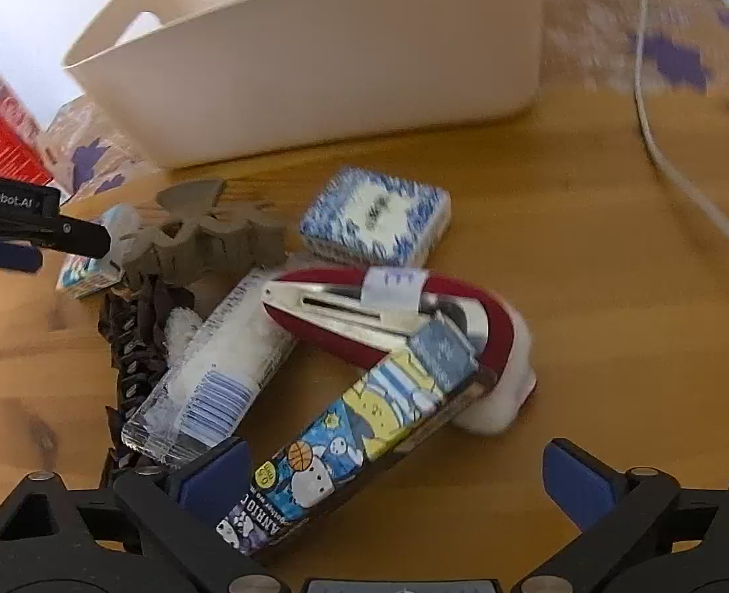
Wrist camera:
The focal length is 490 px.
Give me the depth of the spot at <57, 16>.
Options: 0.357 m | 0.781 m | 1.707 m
0.357 m
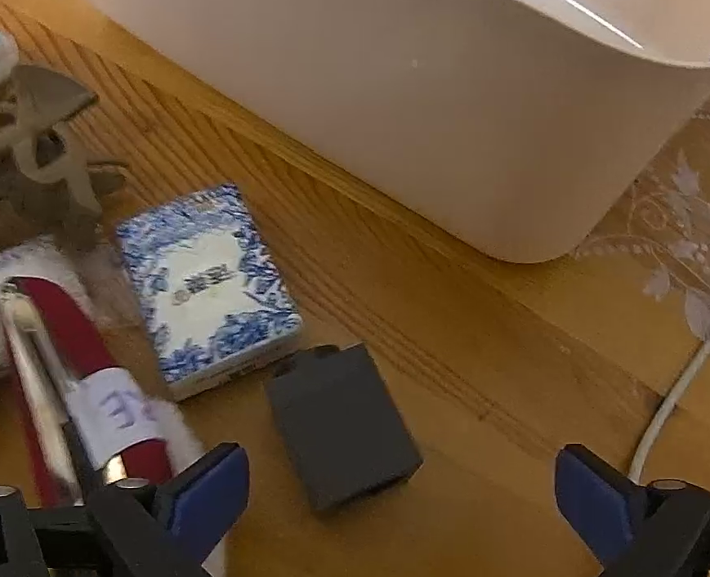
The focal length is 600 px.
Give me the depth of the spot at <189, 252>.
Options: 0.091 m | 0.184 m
0.184 m
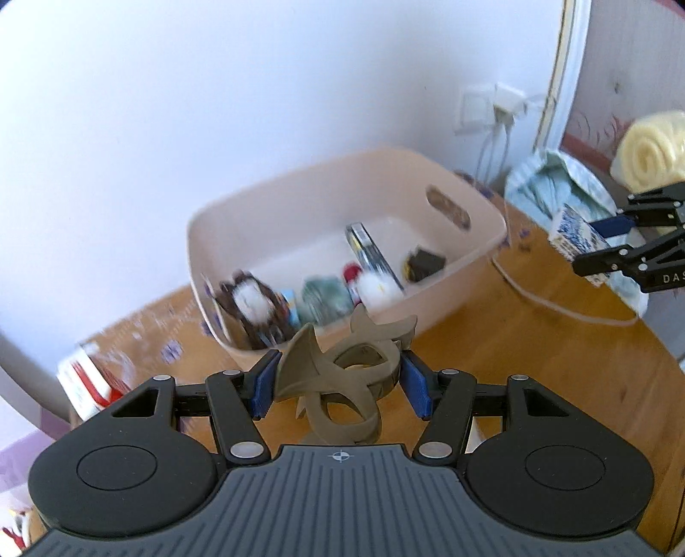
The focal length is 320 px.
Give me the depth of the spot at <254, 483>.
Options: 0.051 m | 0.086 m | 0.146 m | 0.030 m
0.051 m
